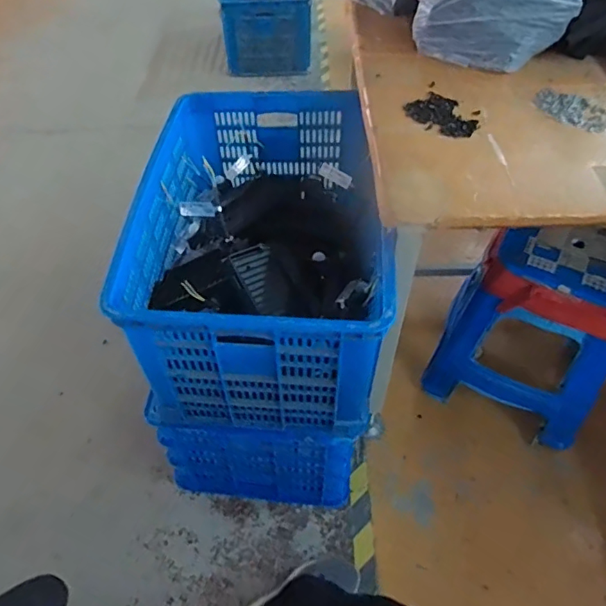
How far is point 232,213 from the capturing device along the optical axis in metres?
1.019

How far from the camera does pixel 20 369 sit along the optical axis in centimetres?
145.3

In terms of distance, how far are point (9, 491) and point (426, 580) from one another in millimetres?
1042

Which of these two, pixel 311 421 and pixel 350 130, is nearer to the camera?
pixel 311 421

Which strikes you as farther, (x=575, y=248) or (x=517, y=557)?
(x=517, y=557)

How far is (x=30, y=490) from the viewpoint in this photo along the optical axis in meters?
1.310

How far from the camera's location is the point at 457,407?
1347mm

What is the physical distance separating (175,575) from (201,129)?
99.4 cm

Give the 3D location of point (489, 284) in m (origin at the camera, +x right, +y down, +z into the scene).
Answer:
(0.380, -0.043, 1.099)

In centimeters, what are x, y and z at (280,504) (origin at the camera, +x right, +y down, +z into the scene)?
(-5.9, 47.6, 126.0)

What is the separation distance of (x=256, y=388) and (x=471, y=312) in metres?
0.555

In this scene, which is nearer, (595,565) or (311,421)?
(311,421)

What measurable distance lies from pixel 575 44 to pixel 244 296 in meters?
0.800

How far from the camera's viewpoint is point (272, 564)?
1.184m

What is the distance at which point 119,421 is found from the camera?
4.565 feet

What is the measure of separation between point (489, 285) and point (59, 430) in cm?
116.1

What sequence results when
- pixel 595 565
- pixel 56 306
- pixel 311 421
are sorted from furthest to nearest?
pixel 56 306, pixel 595 565, pixel 311 421

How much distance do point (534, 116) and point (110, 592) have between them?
1295mm

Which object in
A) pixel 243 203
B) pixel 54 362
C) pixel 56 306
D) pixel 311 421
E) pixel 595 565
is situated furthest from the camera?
pixel 56 306

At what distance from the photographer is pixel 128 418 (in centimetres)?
139.0

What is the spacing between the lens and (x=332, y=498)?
4.108ft

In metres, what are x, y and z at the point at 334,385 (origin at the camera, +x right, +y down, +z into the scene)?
(0.047, 0.130, 0.844)

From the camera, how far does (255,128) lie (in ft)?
3.663
